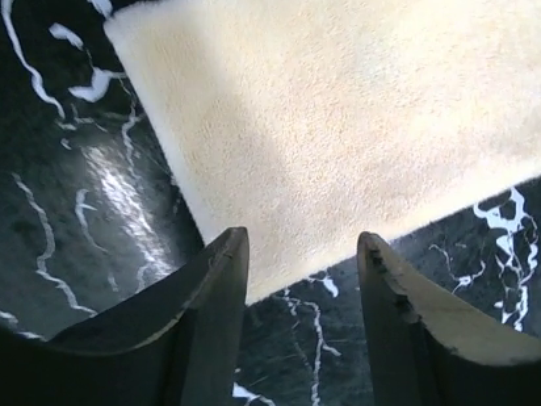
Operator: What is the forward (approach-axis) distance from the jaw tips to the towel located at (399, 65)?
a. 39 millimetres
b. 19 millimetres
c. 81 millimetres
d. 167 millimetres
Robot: c.
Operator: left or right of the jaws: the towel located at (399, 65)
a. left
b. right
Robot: b.
